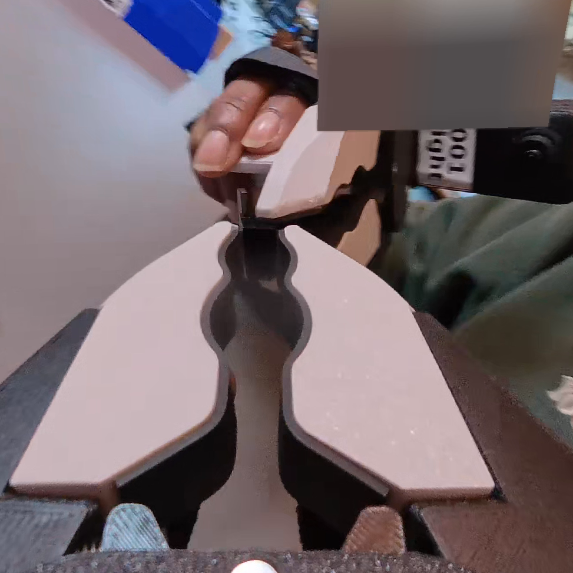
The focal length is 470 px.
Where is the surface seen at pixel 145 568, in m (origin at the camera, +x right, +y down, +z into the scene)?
(-0.015, 0.030, 0.051)

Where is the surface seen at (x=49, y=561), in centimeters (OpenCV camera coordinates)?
(-2.8, 3.1, 5.5)

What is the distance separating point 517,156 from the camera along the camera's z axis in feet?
0.726

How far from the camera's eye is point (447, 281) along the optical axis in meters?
0.385

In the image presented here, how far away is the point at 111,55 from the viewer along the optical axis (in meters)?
0.483

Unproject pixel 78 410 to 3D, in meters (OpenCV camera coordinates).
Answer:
(-0.032, 0.019, 0.072)

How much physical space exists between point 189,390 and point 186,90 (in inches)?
23.75

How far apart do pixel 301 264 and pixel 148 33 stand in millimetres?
686

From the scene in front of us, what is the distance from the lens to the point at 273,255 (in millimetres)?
141

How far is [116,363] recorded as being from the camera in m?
0.081

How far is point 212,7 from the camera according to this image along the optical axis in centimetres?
80.4

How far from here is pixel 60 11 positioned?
0.456 m

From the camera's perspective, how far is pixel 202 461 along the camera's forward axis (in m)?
0.070

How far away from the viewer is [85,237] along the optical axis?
27.0cm
